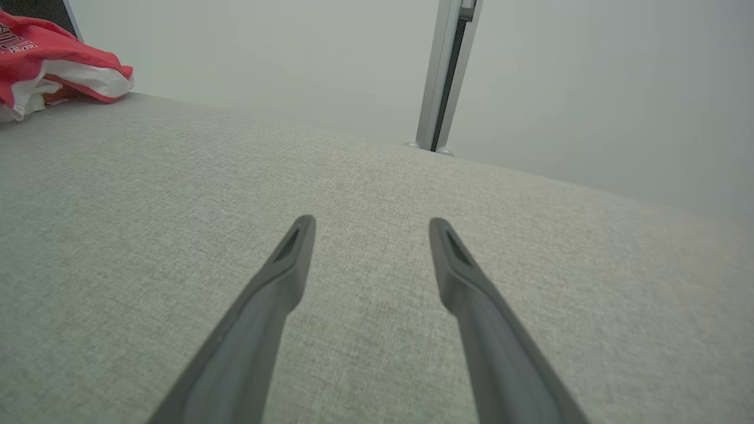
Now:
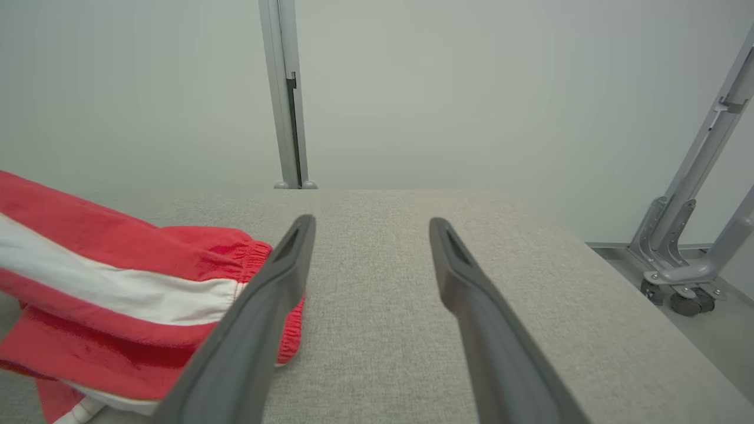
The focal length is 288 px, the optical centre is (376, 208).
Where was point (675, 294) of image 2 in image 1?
out of view
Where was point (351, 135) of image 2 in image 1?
[523, 99]
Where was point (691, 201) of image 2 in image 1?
out of view
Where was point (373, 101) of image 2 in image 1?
[573, 55]
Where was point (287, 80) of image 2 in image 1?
[462, 9]
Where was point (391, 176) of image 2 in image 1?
[557, 165]
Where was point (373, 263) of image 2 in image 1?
[658, 346]
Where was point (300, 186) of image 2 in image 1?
[433, 150]
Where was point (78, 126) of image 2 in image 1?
[220, 38]
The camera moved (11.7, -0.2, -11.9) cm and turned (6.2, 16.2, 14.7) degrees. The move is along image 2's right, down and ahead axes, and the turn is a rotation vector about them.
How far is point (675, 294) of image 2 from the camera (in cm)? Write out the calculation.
In image 1: out of view, so can't triangulate
Depth by eye: about 67.4 cm
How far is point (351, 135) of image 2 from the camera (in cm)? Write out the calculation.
In image 1: (523, 99)
Lens distortion: small
Without the rotation = (523, 99) rotated by (-6.2, -16.2, -14.7) degrees = (405, 121)
Disparity in x = 405 - 351 = 54 px
Pixels from centre = 405 - 376 = 29 px
Depth = (focal length * move right - pixels from centre * move ahead) / disparity = (288 * 11.7 - 29 * (-11.9)) / 54 = (3369.6 - (-345.1)) / 54 = 3714.7 / 54 = 68.8 cm
